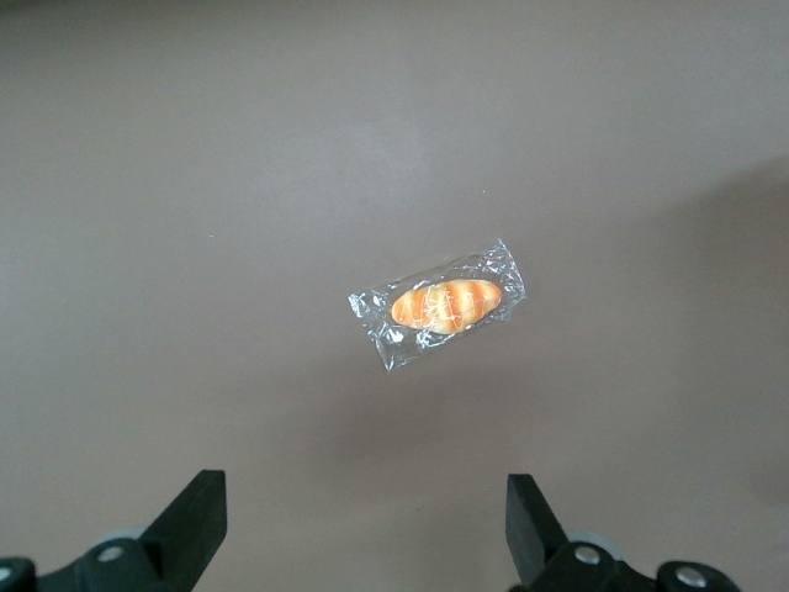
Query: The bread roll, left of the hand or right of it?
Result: right
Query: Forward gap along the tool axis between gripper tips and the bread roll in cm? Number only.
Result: 43.4
